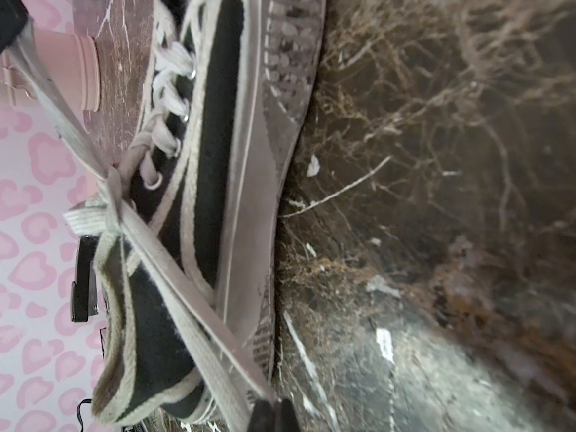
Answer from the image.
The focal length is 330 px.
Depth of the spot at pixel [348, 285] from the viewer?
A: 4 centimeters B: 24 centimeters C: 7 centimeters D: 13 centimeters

D

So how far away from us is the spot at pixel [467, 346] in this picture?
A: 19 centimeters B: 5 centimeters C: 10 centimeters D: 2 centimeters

C

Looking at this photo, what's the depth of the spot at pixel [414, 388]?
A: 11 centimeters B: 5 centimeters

A

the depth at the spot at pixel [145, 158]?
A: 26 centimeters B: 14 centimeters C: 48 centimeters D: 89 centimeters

B

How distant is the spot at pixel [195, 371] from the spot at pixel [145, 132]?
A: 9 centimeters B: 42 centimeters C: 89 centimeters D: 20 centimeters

A

